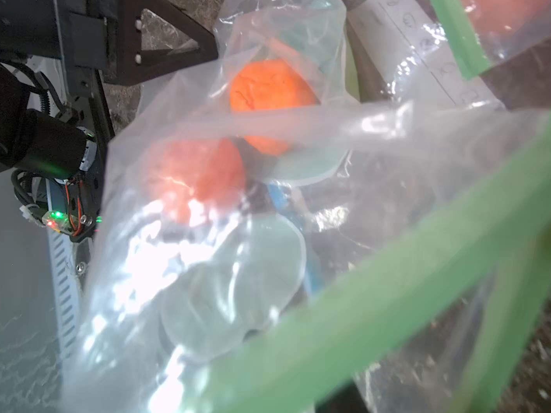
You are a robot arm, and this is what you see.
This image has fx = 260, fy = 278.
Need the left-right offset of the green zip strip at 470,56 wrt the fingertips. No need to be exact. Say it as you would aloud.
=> ten centimetres to the right
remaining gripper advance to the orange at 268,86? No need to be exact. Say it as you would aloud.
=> fourteen centimetres
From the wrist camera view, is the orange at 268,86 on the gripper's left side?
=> yes
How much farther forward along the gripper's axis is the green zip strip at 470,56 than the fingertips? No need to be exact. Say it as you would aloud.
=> nine centimetres
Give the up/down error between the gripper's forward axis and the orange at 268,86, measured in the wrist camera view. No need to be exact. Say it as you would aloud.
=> seven centimetres up
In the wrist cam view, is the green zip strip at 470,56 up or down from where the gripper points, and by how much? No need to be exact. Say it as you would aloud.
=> nine centimetres up
